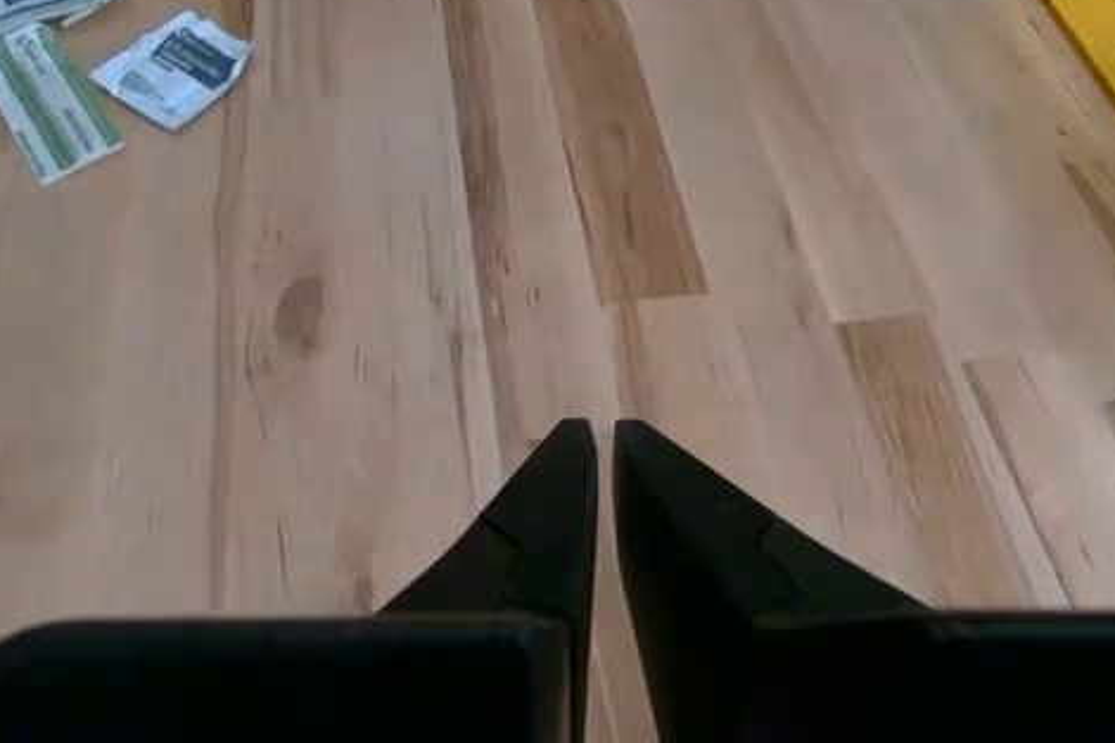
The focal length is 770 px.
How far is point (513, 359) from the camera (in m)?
0.275
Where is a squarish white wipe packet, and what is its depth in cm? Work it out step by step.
Pixel: (179, 67)
Endpoints: (129, 103), (229, 35)
Span in the image = sqrt((229 - 129)**2 + (103 - 35)**2) = 121 px
Actual span ~ 5.4 cm
Depth = focal length * actual span / span in the image = 770 * 5.4 / 121 = 34.4 cm
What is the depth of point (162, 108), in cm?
32.0
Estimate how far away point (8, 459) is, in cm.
24.5
